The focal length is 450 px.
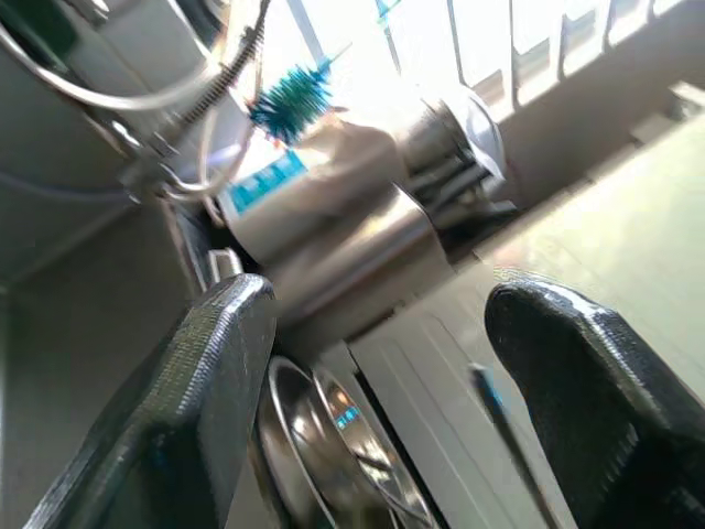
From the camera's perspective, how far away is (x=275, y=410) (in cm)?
32.0

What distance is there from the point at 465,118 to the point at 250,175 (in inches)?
11.55

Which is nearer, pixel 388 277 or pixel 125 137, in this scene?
pixel 125 137

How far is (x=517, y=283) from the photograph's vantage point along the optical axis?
0.097 metres

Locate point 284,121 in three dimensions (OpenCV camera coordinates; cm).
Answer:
(-6.9, -14.1, 43.5)

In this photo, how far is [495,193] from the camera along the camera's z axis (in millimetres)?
583

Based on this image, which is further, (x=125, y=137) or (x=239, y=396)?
(x=125, y=137)

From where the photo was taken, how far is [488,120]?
0.606m

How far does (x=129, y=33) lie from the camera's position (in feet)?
1.491

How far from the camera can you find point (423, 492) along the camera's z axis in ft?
2.115

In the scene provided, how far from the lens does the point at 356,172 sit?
0.543 m

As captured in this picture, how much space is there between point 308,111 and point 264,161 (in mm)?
163

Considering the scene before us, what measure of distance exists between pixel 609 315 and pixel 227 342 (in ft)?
0.208

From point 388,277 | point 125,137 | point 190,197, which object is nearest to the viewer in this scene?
point 125,137

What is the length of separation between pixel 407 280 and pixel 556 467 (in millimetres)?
461

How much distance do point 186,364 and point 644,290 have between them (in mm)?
800

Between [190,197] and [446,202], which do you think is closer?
[190,197]

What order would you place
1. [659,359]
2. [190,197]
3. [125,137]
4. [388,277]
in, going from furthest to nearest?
[388,277] → [190,197] → [125,137] → [659,359]

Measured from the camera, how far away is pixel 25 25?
377 millimetres

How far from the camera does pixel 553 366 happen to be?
0.257 ft

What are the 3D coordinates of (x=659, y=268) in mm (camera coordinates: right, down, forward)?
(493, 5, 708)

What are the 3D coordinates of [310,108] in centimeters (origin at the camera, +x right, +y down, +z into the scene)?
(-4.6, -16.1, 45.2)

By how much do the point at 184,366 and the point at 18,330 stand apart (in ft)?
1.722
